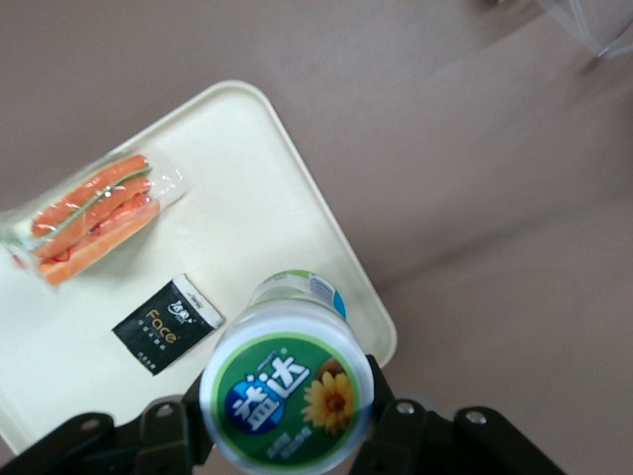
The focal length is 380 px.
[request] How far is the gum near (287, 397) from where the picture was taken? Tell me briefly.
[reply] 12 cm or so.
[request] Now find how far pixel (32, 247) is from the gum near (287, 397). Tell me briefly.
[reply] Around 19 cm, point to point.
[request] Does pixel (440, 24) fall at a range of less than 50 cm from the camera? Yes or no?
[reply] yes
